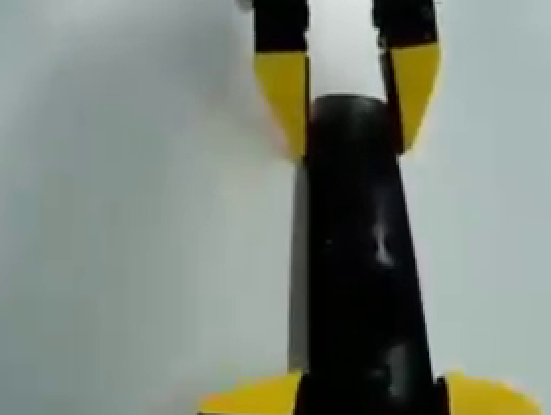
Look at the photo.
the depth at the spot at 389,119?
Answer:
0.195 metres
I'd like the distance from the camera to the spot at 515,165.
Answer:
0.214 metres
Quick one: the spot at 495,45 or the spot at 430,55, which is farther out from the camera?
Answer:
The spot at 495,45
